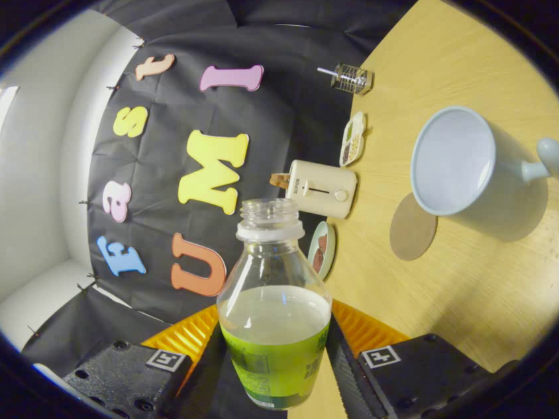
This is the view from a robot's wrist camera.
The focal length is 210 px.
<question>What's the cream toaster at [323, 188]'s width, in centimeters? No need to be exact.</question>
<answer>About 16 cm.</answer>
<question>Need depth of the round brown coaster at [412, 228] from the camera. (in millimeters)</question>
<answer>The camera is 251 mm from the round brown coaster at [412, 228].</answer>
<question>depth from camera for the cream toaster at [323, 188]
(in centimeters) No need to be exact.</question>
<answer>About 47 cm from the camera.</answer>
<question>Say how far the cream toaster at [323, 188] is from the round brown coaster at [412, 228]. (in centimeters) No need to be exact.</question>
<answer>About 25 cm, straight-line.</answer>
